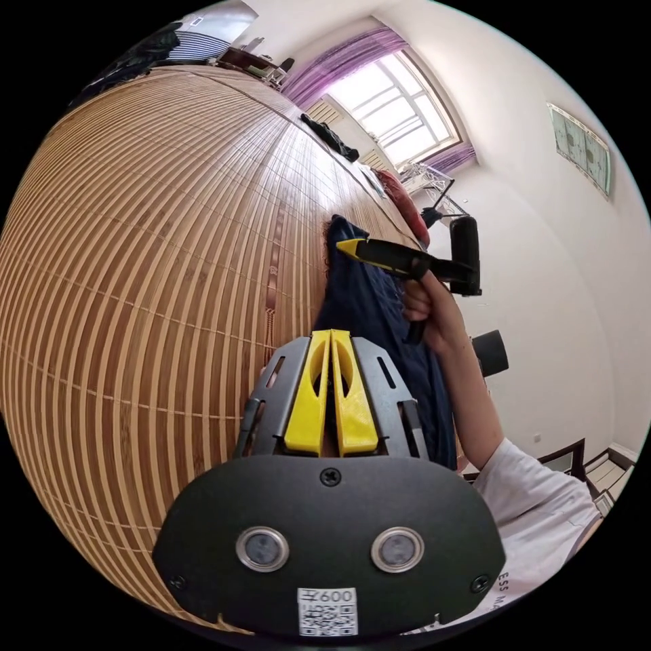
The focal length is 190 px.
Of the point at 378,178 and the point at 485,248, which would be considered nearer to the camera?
the point at 378,178

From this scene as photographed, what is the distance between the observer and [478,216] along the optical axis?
2.990 metres

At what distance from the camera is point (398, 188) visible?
137.8 centimetres

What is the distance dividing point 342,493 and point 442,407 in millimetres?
664

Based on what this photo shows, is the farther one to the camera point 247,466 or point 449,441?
point 449,441

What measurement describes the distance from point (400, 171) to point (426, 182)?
116.3 cm

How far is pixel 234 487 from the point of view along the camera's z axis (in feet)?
0.134

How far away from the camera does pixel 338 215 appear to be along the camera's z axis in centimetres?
38.0

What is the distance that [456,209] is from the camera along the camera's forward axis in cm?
298.2

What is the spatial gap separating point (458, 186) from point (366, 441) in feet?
19.572

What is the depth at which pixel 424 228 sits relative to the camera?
5.482ft

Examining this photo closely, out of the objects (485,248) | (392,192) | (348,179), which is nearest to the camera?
(348,179)

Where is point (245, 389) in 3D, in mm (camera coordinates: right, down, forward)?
(-72, 49, 152)

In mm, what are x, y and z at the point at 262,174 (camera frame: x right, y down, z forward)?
(-119, -280, 261)

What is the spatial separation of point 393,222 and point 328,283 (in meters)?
0.999

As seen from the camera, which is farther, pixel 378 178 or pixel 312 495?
pixel 378 178

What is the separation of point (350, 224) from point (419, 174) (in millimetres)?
4419

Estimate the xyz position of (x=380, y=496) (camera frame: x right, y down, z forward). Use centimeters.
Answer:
(1.5, 4.6, 4.1)

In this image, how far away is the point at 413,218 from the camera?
1519 millimetres

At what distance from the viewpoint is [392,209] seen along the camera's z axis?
46.63 inches

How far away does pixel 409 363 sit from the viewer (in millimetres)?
444

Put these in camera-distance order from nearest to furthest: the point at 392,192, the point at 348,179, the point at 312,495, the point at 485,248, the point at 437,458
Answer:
the point at 312,495 < the point at 437,458 < the point at 348,179 < the point at 392,192 < the point at 485,248

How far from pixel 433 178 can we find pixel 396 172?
1.304 m
